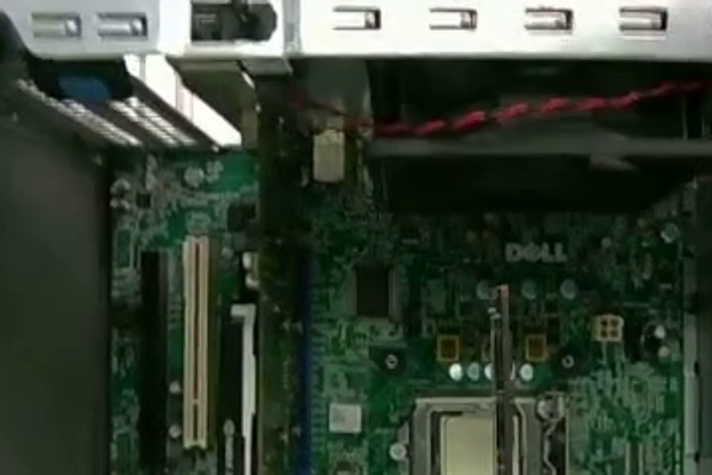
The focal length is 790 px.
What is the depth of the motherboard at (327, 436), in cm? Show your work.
Physical size ~ 24.1 cm
Edges: (113, 433), (681, 441)
Apparent size = sqrt((681 - 113)**2 + (441 - 433)**2) = 568 px
Distance = focal length * physical size / apparent size = 790 * 24.1 / 568 = 33.5 cm
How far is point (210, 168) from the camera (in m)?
0.337
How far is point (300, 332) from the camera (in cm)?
31.8
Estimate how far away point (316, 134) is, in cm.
31.7
